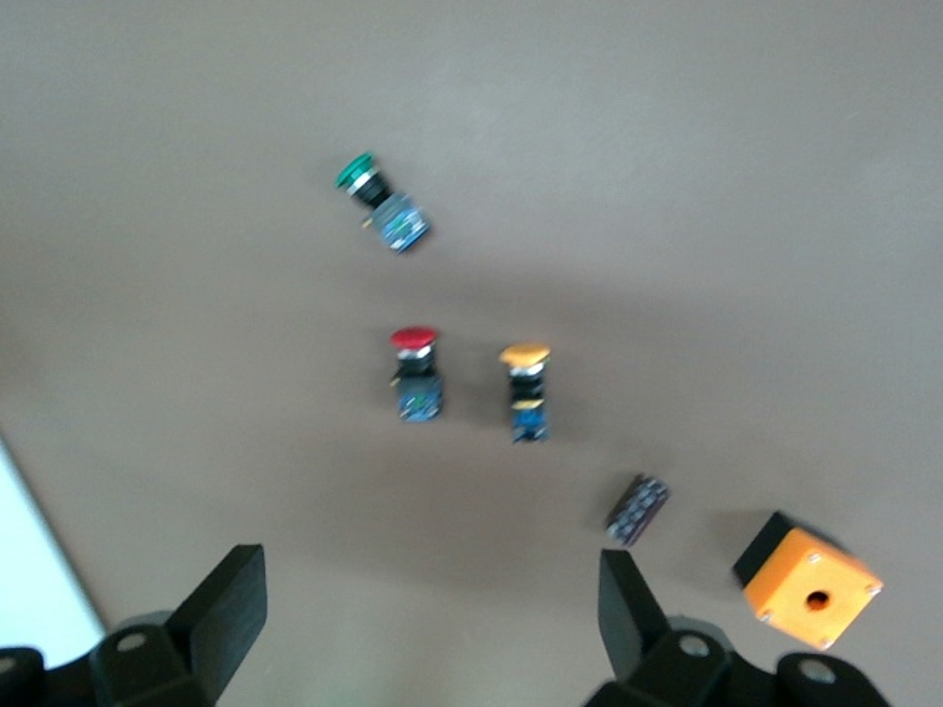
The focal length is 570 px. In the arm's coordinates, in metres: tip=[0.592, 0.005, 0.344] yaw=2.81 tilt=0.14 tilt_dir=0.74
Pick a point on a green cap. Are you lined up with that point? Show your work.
Green cap: at (361, 165)
Going straight down, the gripper lands at: (485, 331)
Offset right in the image ≈ -0.093 m
Offset up in the image ≈ 0.136 m
Image right, in the arm's axes = (cos(yaw), sin(yaw)) = (cos(2.81), sin(2.81)) = (-0.946, 0.326)
Image up, in the arm's axes = (-sin(yaw), cos(yaw)) = (-0.326, -0.946)
Move = offset right × image right + offset up × image up = -0.093 × (-0.946, 0.326) + 0.136 × (-0.326, -0.946) = (0.044, -0.159) m
New position = tip + move = (0.592, 0.005) + (0.044, -0.159) = (0.636, -0.154) m
Length of the move = √(0.044² + (-0.159)²) = 0.165 m
Lined up (within 0.02 m)? 0.165 ≥ 0.02, so no
